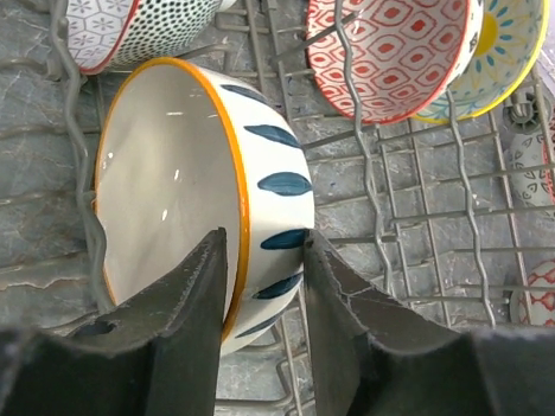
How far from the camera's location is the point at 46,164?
0.685ft

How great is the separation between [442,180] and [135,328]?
349 millimetres

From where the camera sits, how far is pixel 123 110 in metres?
0.195

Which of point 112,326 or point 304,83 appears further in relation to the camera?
point 304,83

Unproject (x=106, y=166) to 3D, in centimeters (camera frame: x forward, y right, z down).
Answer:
(20.7, -7.7, -1.9)

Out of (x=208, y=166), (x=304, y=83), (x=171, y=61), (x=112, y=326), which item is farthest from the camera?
(x=304, y=83)

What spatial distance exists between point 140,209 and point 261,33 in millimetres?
146

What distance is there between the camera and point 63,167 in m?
0.213

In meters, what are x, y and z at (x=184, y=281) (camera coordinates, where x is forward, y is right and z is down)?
(0.100, -0.020, 0.016)

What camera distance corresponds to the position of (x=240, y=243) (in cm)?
13.0

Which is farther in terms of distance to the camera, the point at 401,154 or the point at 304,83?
the point at 401,154

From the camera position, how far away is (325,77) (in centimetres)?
30.4

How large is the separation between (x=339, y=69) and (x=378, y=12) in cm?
4.6

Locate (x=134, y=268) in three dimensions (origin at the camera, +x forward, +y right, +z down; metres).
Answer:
(0.204, -0.063, 0.027)

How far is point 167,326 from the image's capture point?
7.6cm

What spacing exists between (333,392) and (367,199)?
0.264m

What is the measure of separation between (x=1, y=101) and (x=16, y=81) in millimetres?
11

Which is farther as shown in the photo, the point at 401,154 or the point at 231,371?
the point at 401,154

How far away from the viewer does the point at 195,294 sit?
0.094 m

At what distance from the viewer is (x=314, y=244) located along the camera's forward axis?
127 millimetres

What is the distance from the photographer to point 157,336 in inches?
2.75

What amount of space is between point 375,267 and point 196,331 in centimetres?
27.4

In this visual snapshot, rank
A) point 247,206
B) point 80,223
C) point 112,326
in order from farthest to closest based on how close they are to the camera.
1. point 80,223
2. point 247,206
3. point 112,326
